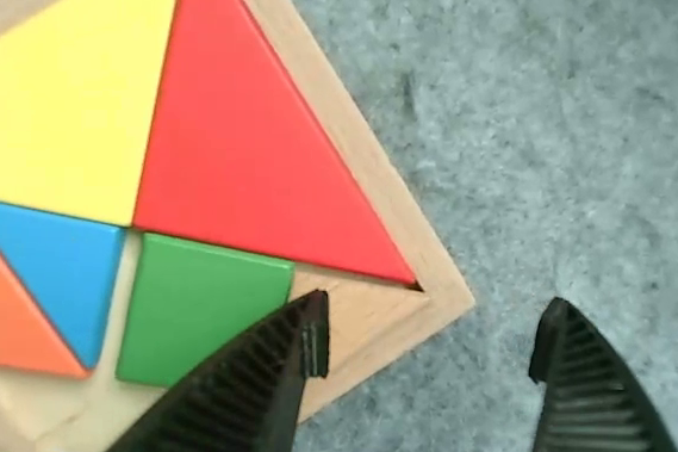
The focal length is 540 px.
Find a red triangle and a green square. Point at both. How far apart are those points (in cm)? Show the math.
Red triangle: pixel (246, 172), depth ≈ 12.5 cm
Green square: pixel (200, 293), depth ≈ 12.5 cm
Offset in the image plane ≈ 3.0 cm
Depth offset = 12.5 - 12.5 = 0.0 cm
Distance = sqrt(offset in the image plane^2 + depth offset^2) = sqrt(3.0^2 + 0.0^2) = 3.0 cm
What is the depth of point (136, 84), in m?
0.120
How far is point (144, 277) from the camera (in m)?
0.123
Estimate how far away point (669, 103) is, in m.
0.148
